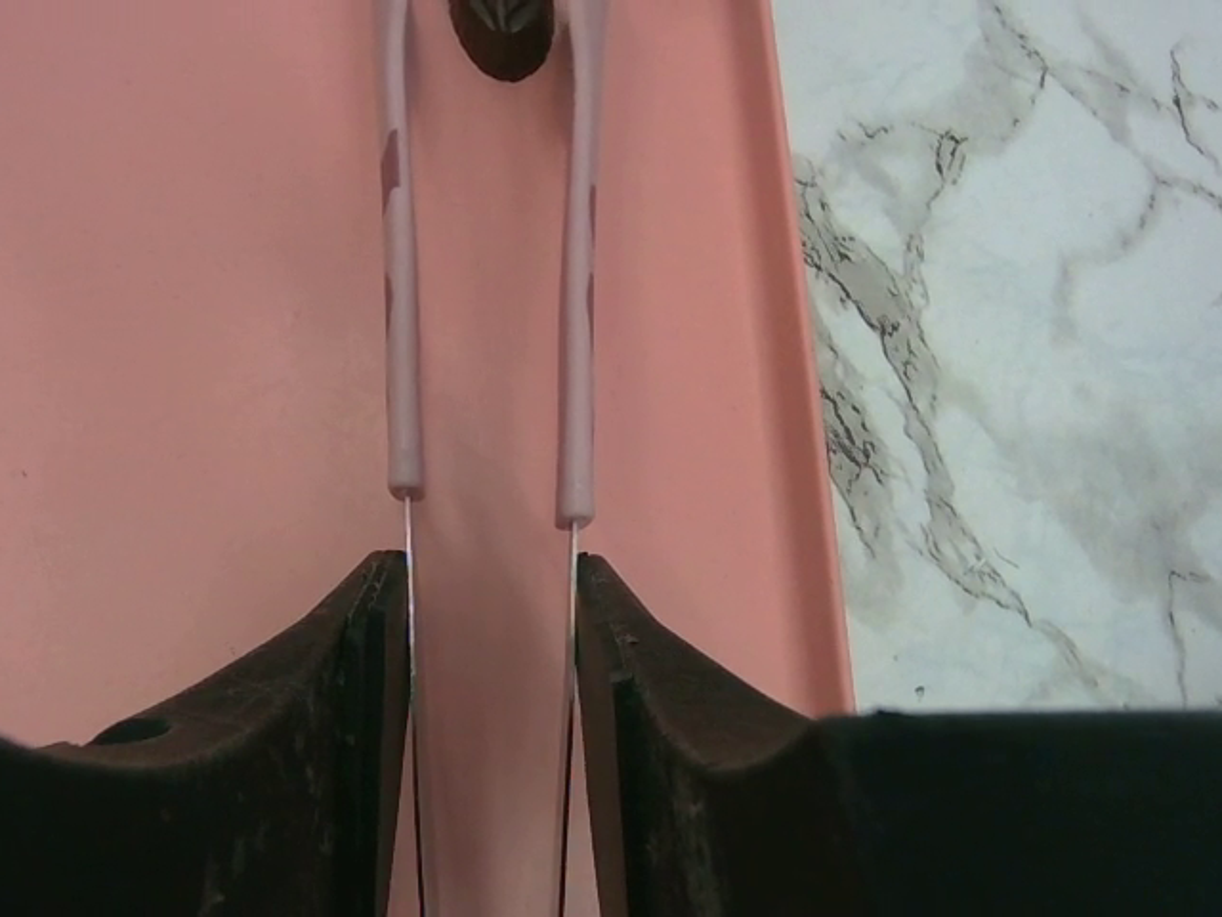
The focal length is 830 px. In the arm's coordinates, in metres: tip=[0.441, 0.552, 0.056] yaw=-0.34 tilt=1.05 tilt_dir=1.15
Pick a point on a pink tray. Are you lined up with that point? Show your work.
Pink tray: pixel (48, 491)
Going straight down, the gripper lands at: (481, 575)
Offset right in the image: about -0.089 m
Offset up in the image: about 0.016 m
Image right, in the arm's axes = (cos(yaw), sin(yaw)) = (cos(-0.34), sin(-0.34)) = (0.943, -0.333)
Image up, in the arm's axes = (-sin(yaw), cos(yaw)) = (0.333, 0.943)
Move = offset right * image right + offset up * image up = -0.089 * (0.943, -0.333) + 0.016 * (0.333, 0.943) = (-0.079, 0.045) m
Target = tip + move = (0.441, 0.552) + (-0.079, 0.045) = (0.362, 0.597) m
Length of the move = sqrt((-0.079)^2 + 0.045^2) = 0.091 m
Lined up (within 0.02 m)? 0.091 >= 0.02, so no
